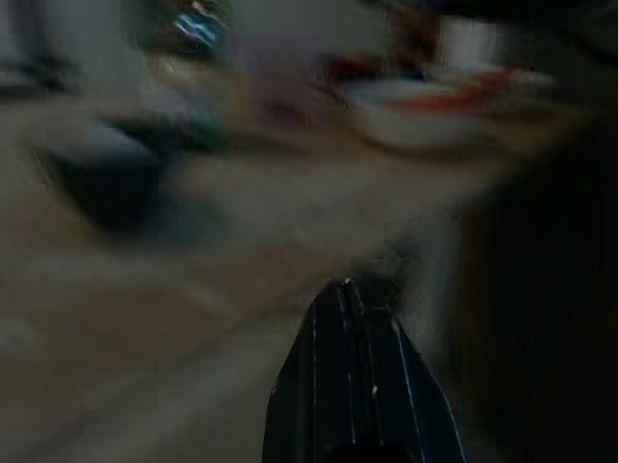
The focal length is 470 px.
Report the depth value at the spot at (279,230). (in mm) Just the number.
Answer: 372
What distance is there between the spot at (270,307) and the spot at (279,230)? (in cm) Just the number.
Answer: 9.8
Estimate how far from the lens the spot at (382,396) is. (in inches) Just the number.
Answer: 2.7
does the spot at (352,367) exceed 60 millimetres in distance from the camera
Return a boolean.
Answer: true
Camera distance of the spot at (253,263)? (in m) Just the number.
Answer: 0.331
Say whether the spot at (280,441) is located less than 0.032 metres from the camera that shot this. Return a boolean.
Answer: false
